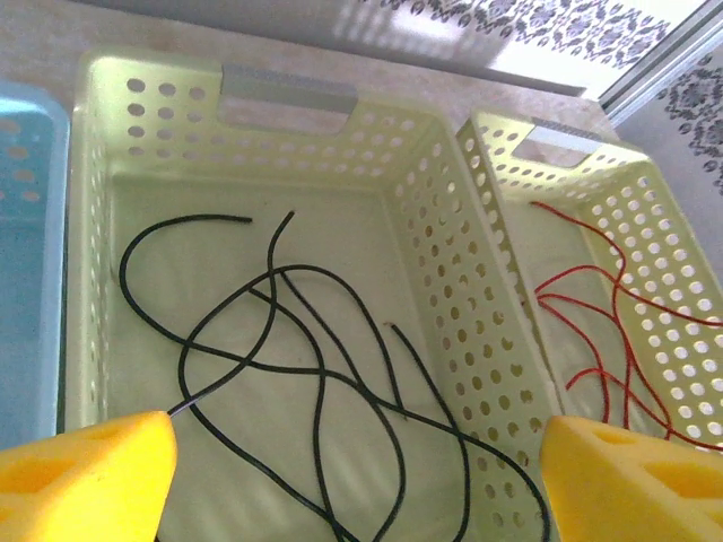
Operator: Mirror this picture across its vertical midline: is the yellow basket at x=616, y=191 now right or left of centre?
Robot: Left
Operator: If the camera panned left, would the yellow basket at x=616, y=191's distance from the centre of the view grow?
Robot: Yes
